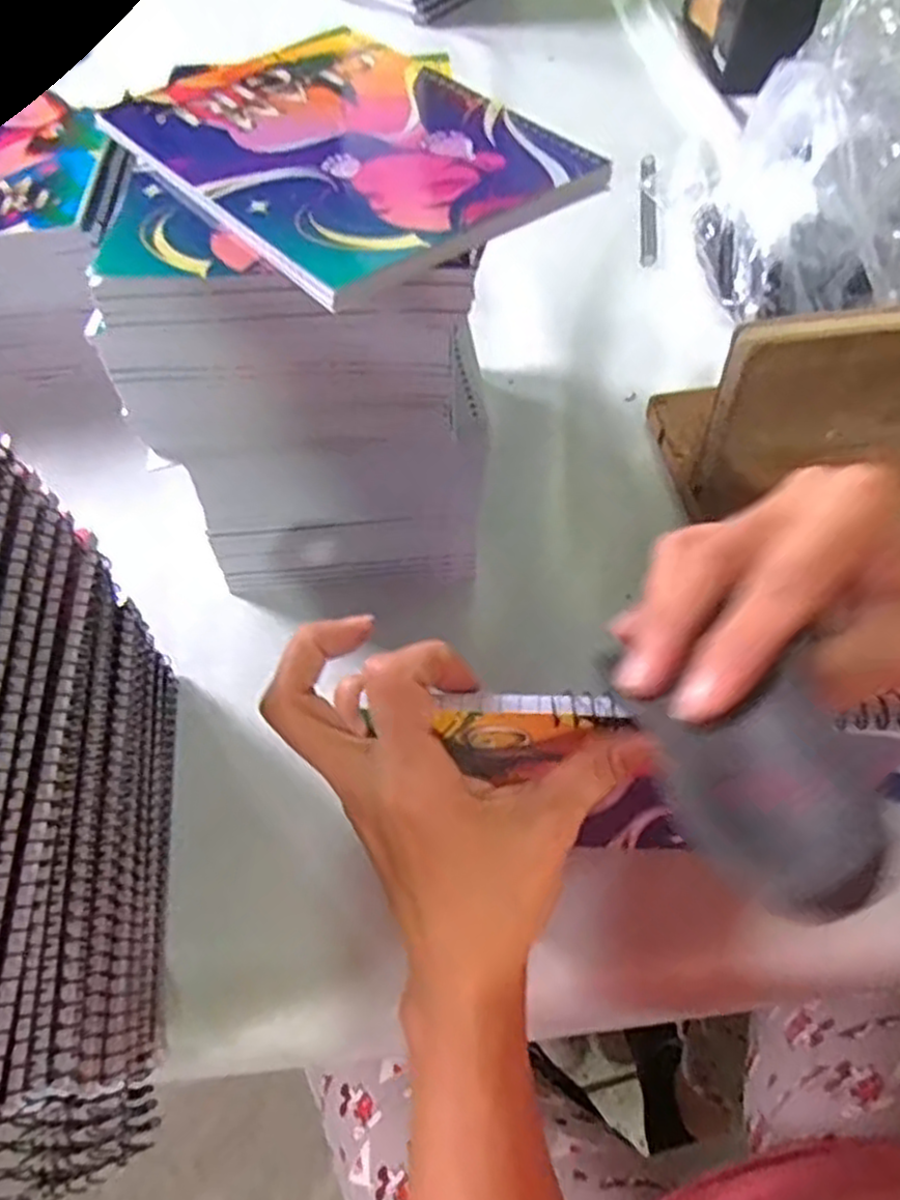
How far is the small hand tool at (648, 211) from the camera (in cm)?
66.8
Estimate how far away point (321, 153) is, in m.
0.34
